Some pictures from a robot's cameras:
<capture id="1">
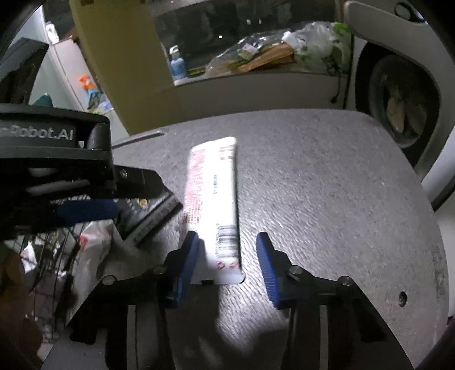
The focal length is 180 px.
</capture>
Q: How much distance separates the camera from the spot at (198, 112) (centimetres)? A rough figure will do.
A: 73 cm
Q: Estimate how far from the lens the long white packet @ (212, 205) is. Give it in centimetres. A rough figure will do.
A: 14 cm
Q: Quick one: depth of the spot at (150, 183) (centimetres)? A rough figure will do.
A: 10 cm
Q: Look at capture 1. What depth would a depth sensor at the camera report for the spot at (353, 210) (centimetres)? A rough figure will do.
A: 12 cm
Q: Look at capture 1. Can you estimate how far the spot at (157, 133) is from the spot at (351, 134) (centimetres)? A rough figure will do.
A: 27 cm
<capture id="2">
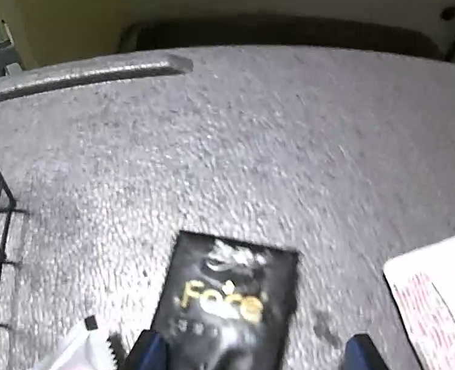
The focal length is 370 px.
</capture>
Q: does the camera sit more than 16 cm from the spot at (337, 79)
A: yes
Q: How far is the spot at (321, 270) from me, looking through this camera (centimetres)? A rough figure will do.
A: 15 cm
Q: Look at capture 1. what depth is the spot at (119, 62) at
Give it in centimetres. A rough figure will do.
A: 29 cm
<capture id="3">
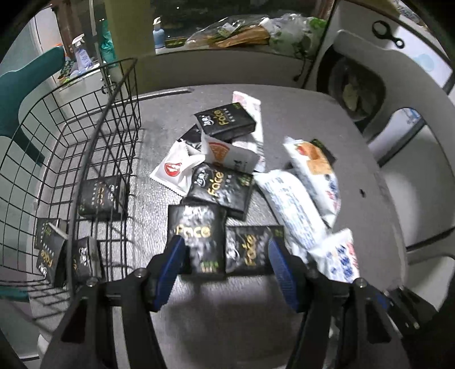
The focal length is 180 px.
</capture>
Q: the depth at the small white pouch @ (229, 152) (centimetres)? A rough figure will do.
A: 17 cm
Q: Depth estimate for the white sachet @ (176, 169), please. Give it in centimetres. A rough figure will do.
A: 19 cm
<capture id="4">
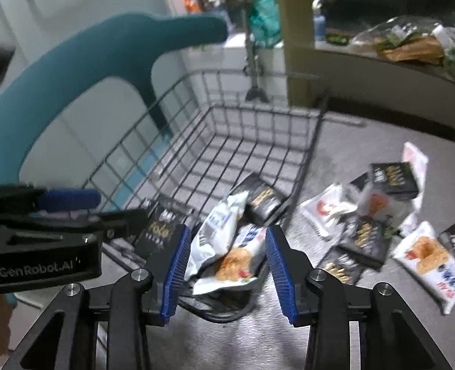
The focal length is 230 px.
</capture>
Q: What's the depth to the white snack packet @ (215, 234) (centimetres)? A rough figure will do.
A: 21 cm
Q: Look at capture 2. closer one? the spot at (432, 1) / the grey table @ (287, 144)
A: the grey table @ (287, 144)
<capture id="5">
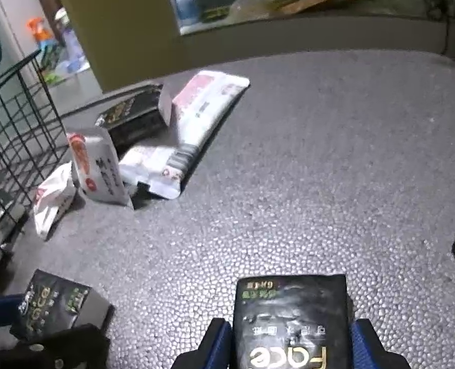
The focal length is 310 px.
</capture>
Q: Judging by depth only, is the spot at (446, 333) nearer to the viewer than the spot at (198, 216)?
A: yes
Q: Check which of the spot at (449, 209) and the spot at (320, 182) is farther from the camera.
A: the spot at (320, 182)
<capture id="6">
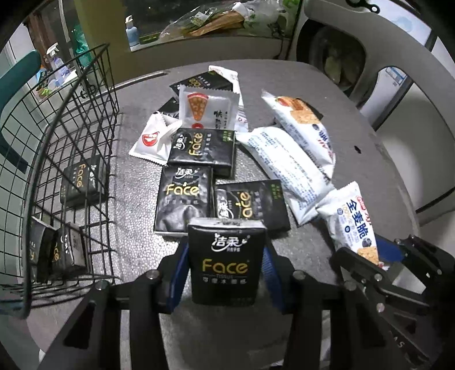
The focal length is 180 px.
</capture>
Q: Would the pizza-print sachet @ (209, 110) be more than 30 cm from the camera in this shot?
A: no
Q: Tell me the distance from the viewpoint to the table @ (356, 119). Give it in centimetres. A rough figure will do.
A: 25 cm
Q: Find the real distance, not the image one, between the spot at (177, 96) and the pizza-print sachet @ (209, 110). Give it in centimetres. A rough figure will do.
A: 5 cm
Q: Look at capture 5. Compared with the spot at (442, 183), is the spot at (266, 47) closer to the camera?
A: no
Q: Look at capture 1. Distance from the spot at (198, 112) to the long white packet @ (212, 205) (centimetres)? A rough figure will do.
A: 71 cm
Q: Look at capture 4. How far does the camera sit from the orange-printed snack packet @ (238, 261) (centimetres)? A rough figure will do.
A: 20 cm
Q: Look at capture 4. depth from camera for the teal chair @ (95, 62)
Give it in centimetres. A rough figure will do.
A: 34 cm
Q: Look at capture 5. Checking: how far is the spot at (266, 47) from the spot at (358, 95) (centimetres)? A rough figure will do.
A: 63 cm
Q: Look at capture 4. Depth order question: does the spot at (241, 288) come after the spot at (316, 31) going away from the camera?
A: no
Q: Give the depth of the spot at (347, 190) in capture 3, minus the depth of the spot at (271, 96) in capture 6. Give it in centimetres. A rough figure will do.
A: 6 cm
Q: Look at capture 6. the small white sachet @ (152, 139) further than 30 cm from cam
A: no
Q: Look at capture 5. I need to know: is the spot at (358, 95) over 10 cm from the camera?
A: yes
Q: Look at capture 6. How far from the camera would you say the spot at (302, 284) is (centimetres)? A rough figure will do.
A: 7 cm
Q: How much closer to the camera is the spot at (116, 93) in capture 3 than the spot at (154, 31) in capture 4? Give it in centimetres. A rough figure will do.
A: 23 cm
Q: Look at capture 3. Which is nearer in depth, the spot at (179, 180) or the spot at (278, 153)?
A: the spot at (179, 180)
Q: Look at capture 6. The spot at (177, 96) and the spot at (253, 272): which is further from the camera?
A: the spot at (177, 96)
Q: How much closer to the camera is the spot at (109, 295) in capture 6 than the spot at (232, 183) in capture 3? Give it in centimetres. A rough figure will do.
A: 13 cm
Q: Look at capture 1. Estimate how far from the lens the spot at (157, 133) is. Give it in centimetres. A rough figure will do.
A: 24 cm
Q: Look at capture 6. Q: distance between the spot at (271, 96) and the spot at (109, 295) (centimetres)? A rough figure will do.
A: 20 cm
